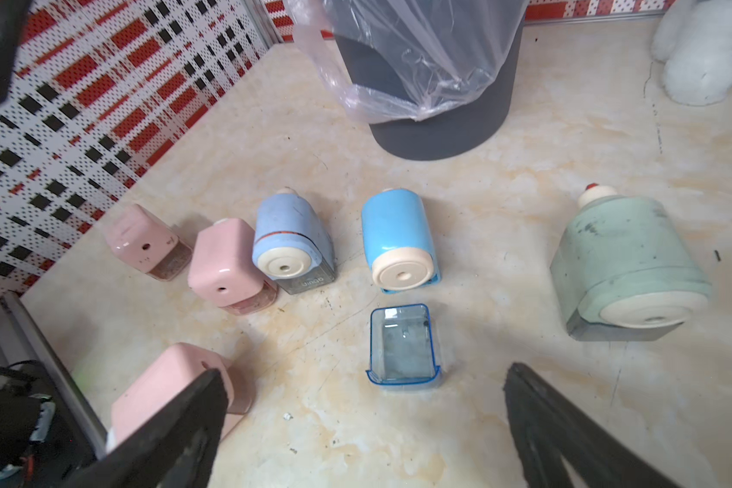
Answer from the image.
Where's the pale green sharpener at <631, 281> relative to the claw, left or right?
Right

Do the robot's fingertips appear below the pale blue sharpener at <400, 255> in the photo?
Yes

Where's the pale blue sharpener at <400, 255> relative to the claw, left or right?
Right

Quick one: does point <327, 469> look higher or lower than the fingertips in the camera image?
Lower

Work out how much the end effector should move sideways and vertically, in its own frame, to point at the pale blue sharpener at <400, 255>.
Right: 2.7 cm; down: 2.9 cm

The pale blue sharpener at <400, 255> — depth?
Roughly 21.9 cm

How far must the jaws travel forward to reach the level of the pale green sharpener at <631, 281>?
Roughly 6.9 cm

